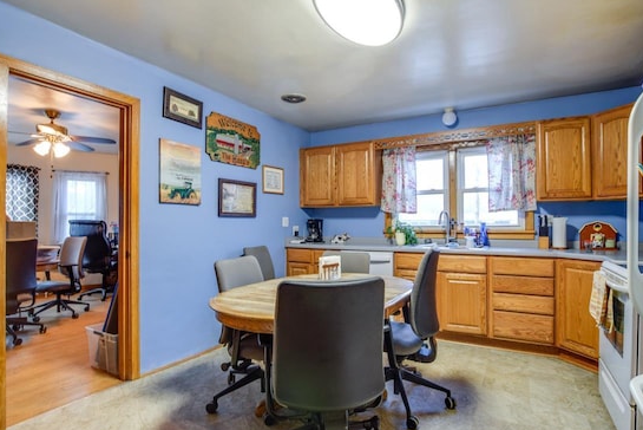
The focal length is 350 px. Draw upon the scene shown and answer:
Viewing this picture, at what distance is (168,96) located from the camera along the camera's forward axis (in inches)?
114

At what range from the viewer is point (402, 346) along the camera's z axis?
6.38ft

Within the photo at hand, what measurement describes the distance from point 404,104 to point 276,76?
1411mm

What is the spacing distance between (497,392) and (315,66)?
2.68m

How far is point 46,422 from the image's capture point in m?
2.04

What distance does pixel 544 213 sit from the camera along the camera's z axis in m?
3.46

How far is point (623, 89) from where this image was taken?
124 inches

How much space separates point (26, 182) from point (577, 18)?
7.13 m

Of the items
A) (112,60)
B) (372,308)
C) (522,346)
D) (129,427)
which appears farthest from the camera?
(522,346)

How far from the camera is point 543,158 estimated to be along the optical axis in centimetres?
325

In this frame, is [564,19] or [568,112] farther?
[568,112]

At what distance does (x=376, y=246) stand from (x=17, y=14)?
3.36 meters

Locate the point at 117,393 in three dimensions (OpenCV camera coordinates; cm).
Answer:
(-138, 121, 238)

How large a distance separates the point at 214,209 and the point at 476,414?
2609 millimetres

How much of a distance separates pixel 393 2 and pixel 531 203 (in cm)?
249

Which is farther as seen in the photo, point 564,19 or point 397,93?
point 397,93

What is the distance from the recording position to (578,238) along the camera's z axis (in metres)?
3.29

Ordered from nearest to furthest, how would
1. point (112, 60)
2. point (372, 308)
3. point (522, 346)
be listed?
point (372, 308), point (112, 60), point (522, 346)

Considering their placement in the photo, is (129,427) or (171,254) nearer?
(129,427)

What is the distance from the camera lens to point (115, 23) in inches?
86.1

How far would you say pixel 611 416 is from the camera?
6.41 ft

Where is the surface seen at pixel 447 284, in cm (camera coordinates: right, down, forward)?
(121, 66, 333)

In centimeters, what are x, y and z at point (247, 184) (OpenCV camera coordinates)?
(-77, -31, 368)
